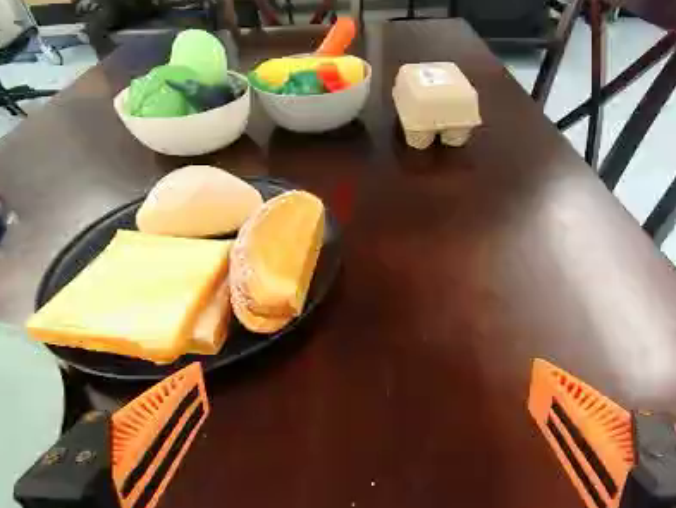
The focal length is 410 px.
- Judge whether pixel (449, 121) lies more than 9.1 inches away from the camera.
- Yes.
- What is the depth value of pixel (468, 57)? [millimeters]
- 787 millimeters.
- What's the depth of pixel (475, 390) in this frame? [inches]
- 10.4 inches.
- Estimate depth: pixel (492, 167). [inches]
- 18.9 inches.
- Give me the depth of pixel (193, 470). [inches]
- 9.5 inches.
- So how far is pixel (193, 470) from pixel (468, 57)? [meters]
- 0.814 meters.
